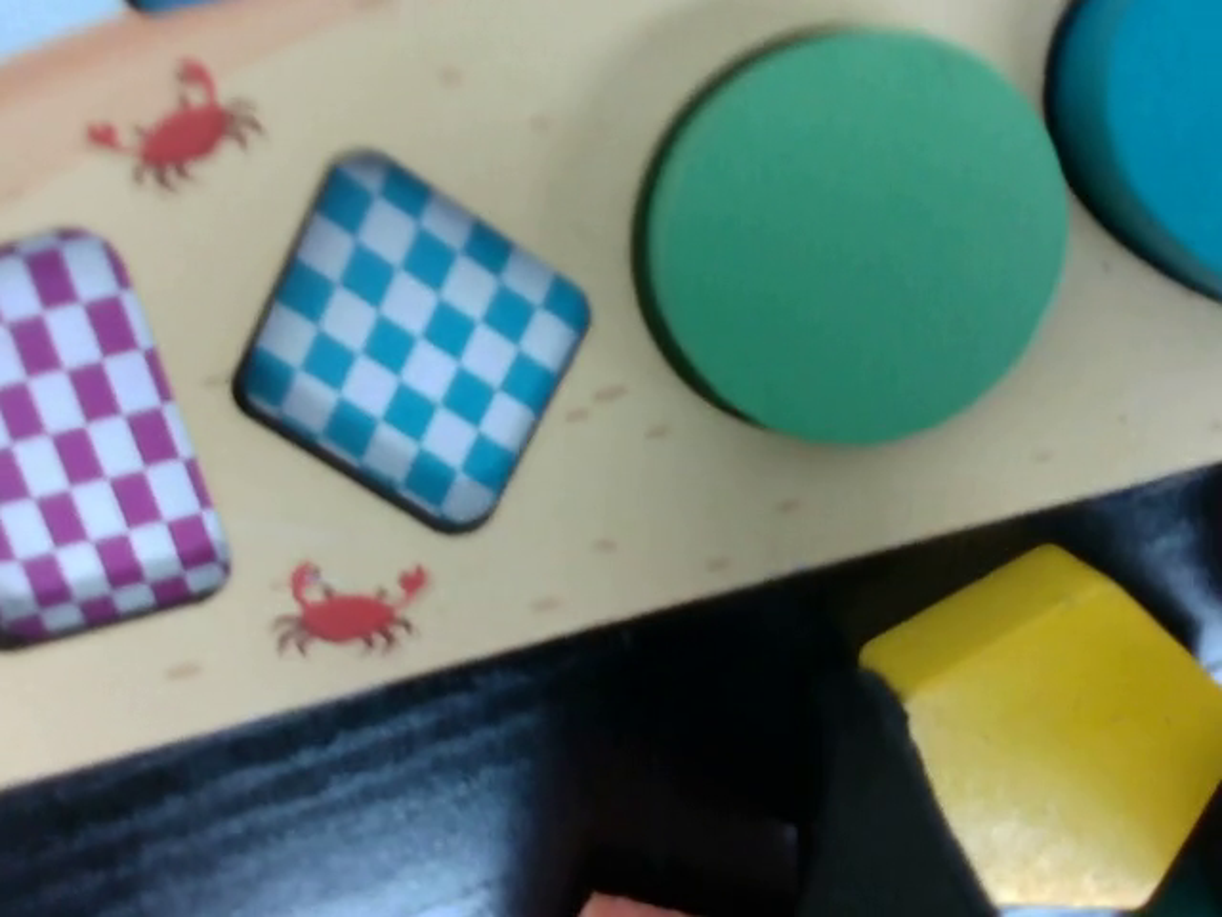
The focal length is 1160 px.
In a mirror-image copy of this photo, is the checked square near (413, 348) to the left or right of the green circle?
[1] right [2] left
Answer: [1]
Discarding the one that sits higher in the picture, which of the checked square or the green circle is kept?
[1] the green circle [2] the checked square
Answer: [2]
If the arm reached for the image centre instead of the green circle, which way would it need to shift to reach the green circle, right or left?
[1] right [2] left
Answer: [1]
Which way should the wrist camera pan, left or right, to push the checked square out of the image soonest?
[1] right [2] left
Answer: [1]
